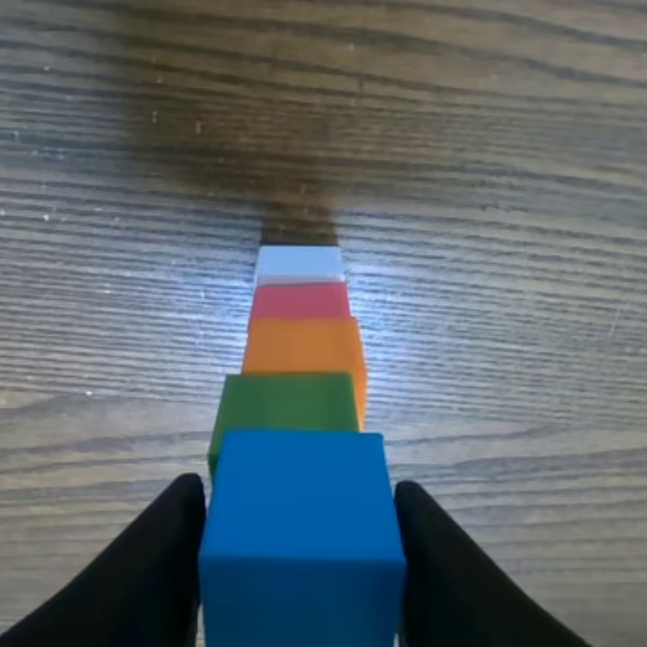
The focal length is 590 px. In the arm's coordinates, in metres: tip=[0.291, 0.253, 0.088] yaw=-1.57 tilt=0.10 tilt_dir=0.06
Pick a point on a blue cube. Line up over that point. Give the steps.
Blue cube: at (301, 532)
Where the gripper would land: (295, 510)
Offset right in the image ≈ 0.001 m
Offset up in the image ≈ 0.010 m, ignoring height (the point only appears below the landing spot because of the viewpoint)
Image right, in the arm's axes = (cos(yaw), sin(yaw)) = (cos(-1.57), sin(-1.57)) = (0.001, -1.000)
Image up, in the arm's axes = (-sin(yaw), cos(yaw)) = (1.000, 0.001)
Move = offset right · image right + offset up · image up = 0.001 · (0.001, -1.000) + 0.010 · (1.000, 0.001) = (0.010, -0.001) m
New position = tip + move = (0.291, 0.253) + (0.010, -0.001) = (0.301, 0.252) m
Length of the move = √(0.010² + (-0.001)²) = 0.010 m
Lined up to begin with (within 0.02 m)? 0.010 < 0.02, so yes
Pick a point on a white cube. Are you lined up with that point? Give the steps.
White cube: at (297, 263)
Where the gripper would land: (295, 510)
Offset right in the image ≈ -0.001 m
Offset up in the image ≈ 0.017 m
Image right, in the arm's axes = (cos(yaw), sin(yaw)) = (cos(-1.57), sin(-1.57)) = (0.001, -1.000)
Image up, in the arm's axes = (-sin(yaw), cos(yaw)) = (1.000, 0.001)
Move = offset right · image right + offset up · image up = -0.001 · (0.001, -1.000) + 0.017 · (1.000, 0.001) = (0.017, 0.001) m
New position = tip + move = (0.291, 0.253) + (0.017, 0.001) = (0.308, 0.254) m
Length of the move = √(0.017² + 0.001²) = 0.017 m
Lined up (within 0.02 m)? 0.017 < 0.02, so yes
